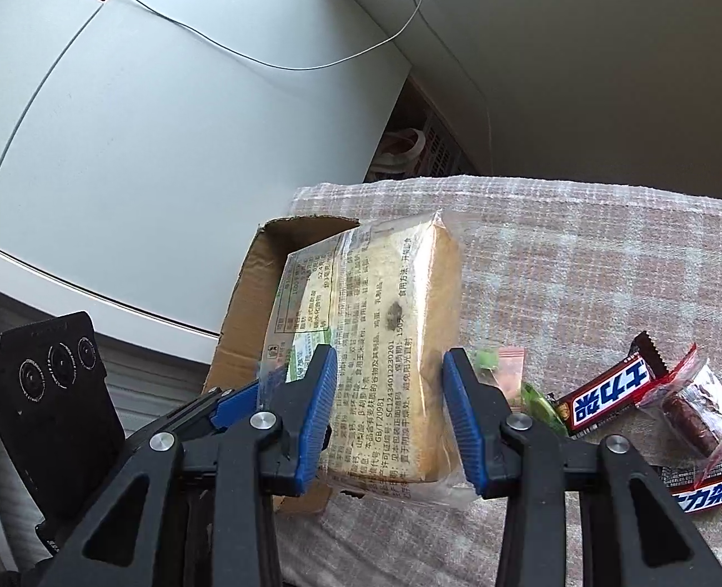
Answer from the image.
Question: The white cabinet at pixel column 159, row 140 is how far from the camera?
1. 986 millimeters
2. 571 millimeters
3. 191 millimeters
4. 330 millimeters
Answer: 4

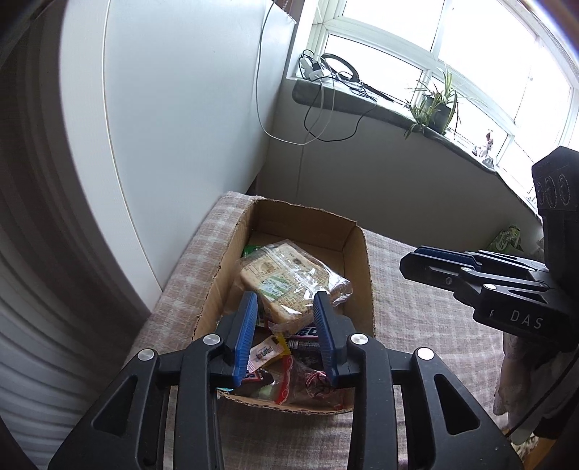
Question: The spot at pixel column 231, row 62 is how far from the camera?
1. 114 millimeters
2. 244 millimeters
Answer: 2

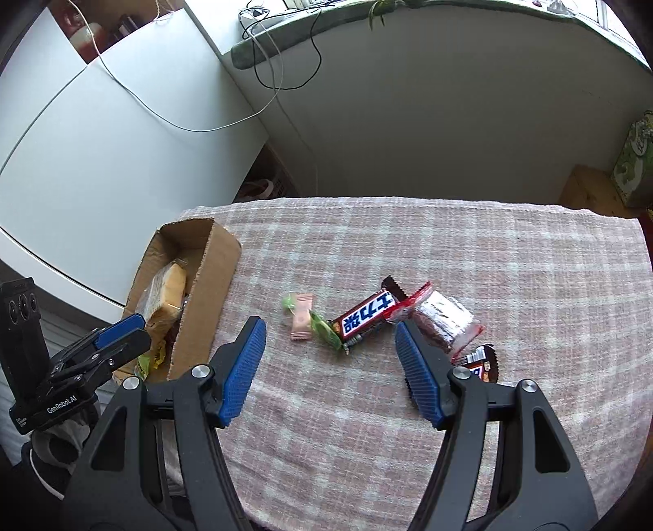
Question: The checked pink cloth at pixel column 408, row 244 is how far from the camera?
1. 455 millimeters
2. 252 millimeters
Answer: 2

